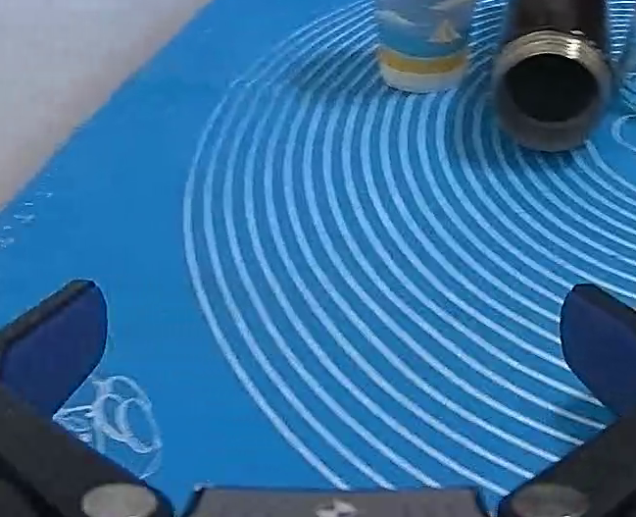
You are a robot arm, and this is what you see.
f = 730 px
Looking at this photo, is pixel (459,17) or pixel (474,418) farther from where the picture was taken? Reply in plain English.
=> Of pixel (459,17) and pixel (474,418), the one with the larger depth is pixel (459,17).
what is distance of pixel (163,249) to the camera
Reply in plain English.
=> Along the camera's viewing axis, pixel (163,249) is 13 in out.
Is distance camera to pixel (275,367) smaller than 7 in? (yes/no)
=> No
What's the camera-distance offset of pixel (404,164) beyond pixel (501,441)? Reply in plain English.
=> The additional distance from the camera to pixel (404,164), beyond pixel (501,441), is 5 in.
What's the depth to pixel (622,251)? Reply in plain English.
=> Pixel (622,251) is at a depth of 12 in.
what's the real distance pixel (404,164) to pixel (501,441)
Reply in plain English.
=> The 3D distance between pixel (404,164) and pixel (501,441) comes to 7 in.
